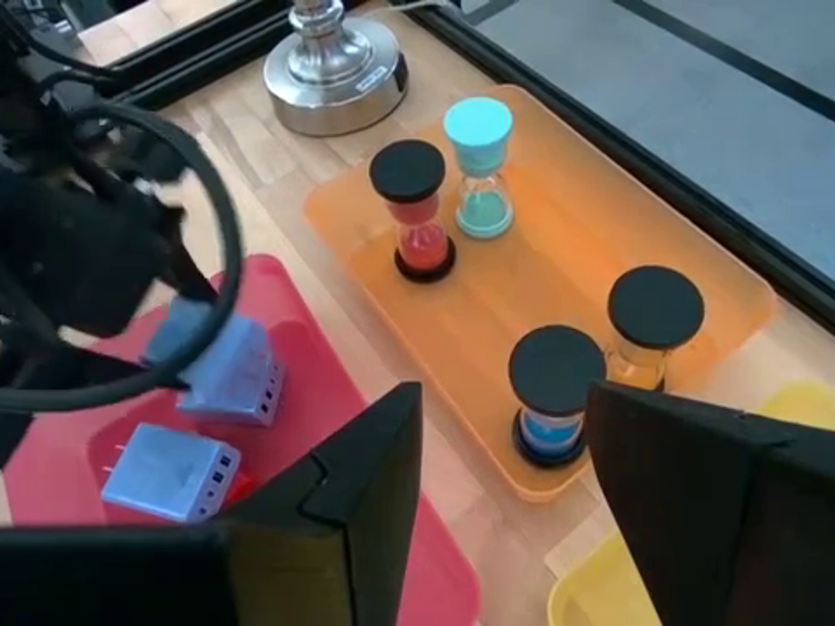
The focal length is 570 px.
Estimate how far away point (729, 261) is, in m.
0.400
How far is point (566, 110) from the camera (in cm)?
47.6
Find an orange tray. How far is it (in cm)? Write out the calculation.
Position in the image: (722, 280)
Edge pixels: (413, 359), (639, 185)
Apparent size = sqrt((639 - 413)^2 + (359 - 185)^2) = 285 px
Real size ≈ 21.9 cm
Depth = focal length * real size / apparent size = 570 * 21.9 / 285 = 43.8 cm
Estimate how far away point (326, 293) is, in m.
0.427
